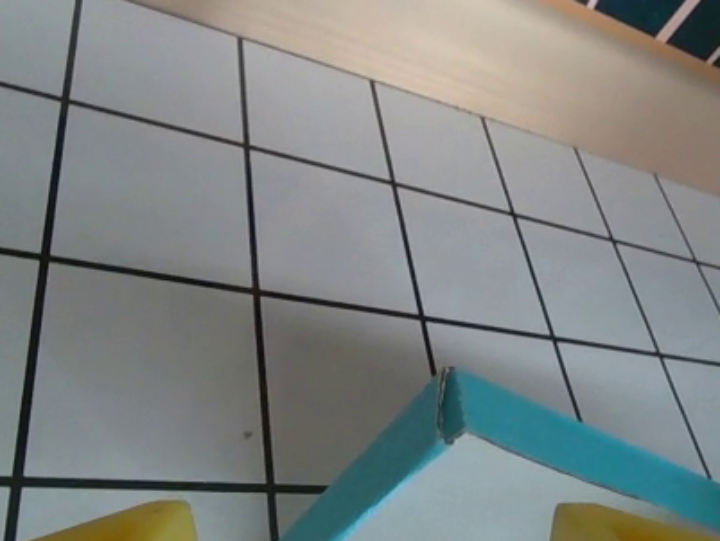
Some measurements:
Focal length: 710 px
1. Let me know the depth of the spot at pixel 264,141. Answer in centimetres.
42.3
2. Let me know the depth of the spot at pixel 683,22. Answer in centimetres.
50.8
3. Let me know the depth of the spot at pixel 26,159. Answer in centimetres.
33.6
